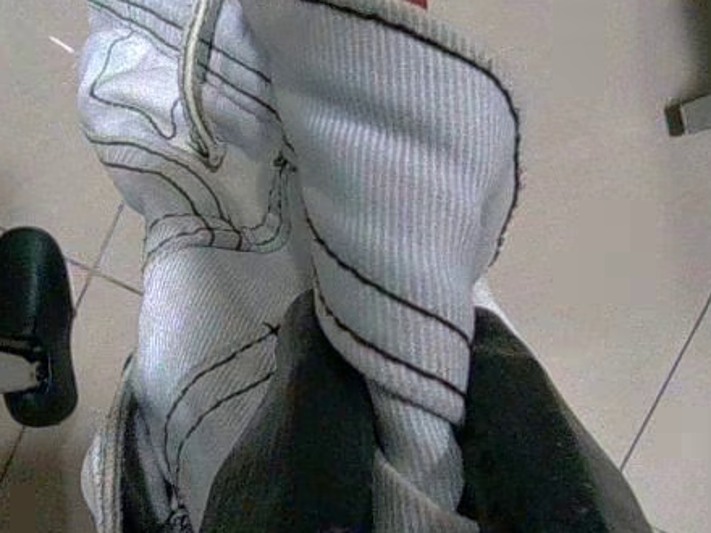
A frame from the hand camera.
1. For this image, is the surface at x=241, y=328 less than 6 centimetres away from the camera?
no
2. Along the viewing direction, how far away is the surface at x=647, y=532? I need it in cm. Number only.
5.8
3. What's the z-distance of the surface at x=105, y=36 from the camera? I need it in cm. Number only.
15.7
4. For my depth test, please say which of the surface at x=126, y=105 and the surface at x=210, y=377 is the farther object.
surface at x=126, y=105
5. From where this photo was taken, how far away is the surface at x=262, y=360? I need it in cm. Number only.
10.7
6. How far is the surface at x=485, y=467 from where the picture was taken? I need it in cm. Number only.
6.0
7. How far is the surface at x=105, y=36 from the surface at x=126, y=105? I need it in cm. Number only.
2.4
